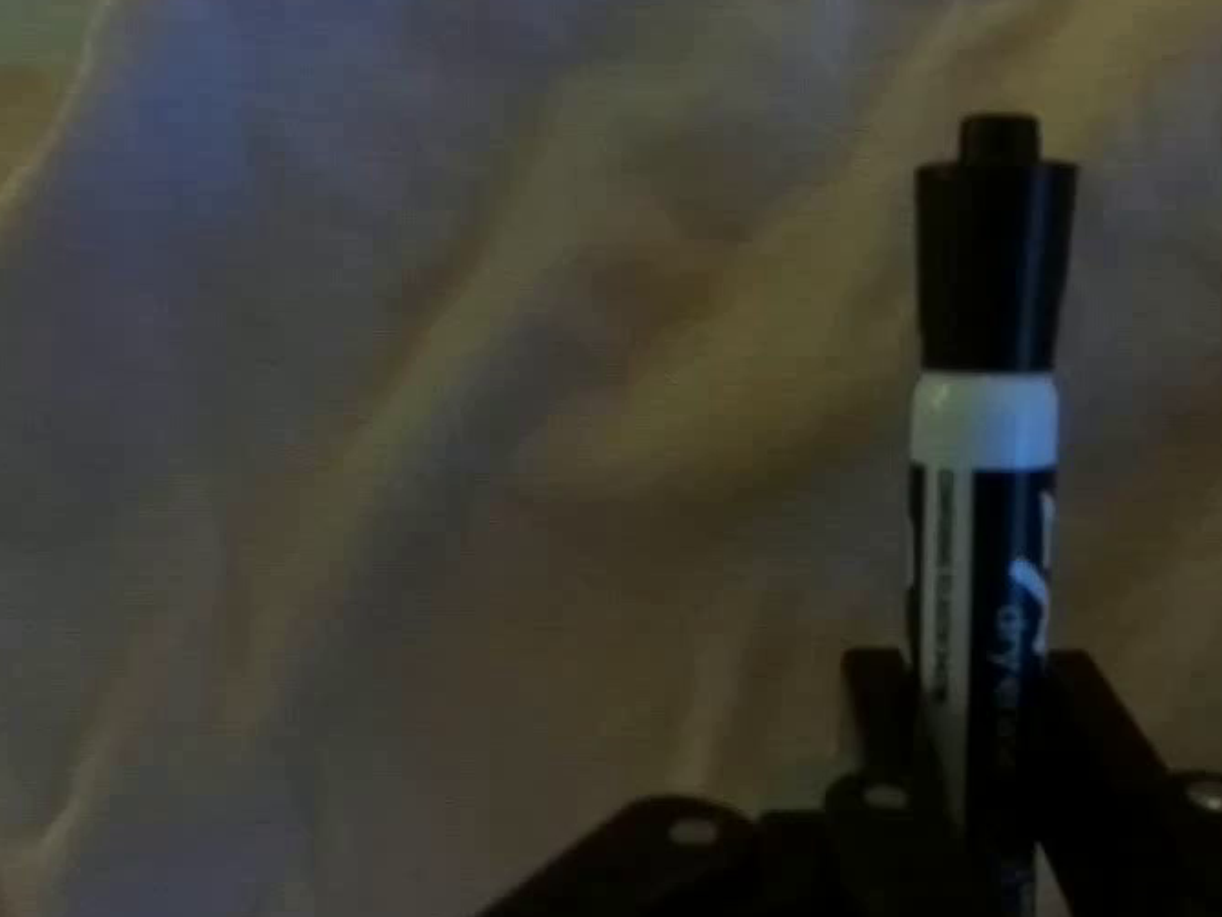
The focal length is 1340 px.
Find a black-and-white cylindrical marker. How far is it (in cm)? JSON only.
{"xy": [994, 196], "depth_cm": 14.1}
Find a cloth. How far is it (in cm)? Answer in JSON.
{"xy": [263, 393], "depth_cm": 20.8}
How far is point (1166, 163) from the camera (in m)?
0.164
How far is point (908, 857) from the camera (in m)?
0.116
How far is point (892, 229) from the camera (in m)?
0.176
